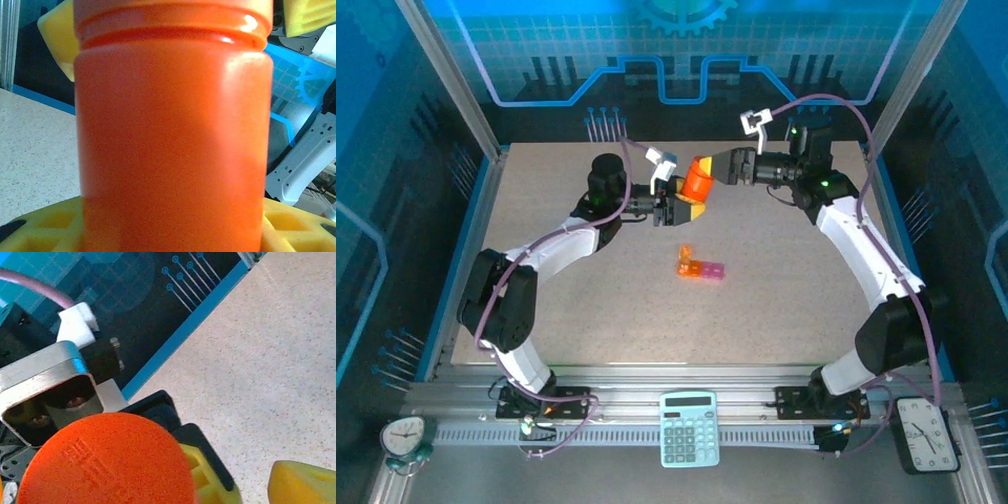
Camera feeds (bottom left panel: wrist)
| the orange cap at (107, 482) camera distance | 8.3 centimetres |
